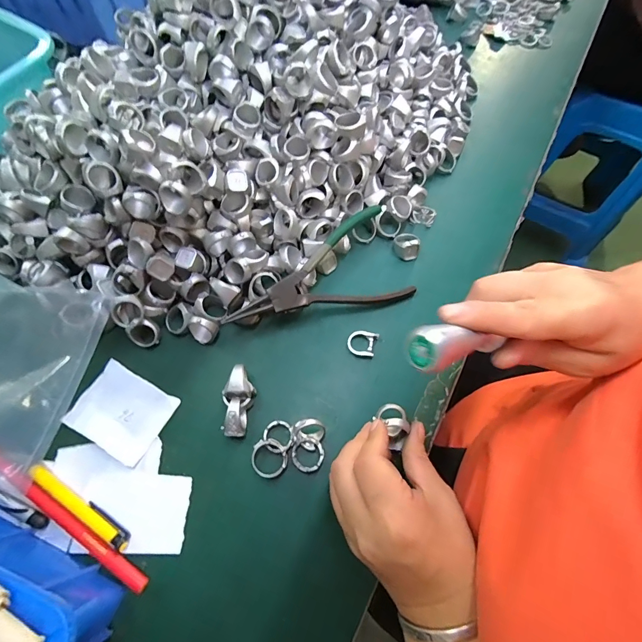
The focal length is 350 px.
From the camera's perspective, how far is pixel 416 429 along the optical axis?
258 mm

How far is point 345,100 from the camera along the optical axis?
338mm

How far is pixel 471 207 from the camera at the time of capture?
37.2 cm

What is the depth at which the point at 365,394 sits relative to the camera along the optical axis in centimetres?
29.2

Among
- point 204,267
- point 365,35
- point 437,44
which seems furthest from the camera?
point 437,44

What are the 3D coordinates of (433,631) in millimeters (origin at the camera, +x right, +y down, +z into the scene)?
(62, 171, 194)

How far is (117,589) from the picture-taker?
22.6 cm

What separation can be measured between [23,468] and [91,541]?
0.07 metres

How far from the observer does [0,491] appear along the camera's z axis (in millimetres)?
244

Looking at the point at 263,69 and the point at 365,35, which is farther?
the point at 365,35

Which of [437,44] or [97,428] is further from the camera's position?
[437,44]

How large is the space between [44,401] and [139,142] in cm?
20.6

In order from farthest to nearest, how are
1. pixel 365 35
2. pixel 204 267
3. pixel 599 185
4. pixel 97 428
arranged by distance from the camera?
pixel 599 185, pixel 365 35, pixel 204 267, pixel 97 428

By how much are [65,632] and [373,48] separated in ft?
1.64

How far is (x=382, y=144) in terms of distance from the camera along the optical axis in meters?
0.38

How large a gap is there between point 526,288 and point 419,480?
0.449ft

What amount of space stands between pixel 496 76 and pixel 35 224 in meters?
0.54

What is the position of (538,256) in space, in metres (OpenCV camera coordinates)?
(0.711, -0.212, 1.148)

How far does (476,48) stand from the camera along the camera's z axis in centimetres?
46.6

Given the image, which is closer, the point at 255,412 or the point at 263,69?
the point at 255,412

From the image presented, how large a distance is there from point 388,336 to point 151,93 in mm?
304

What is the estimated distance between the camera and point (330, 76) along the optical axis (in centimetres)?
32.1

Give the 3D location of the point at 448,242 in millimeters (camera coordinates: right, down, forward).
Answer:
(130, -80, 360)
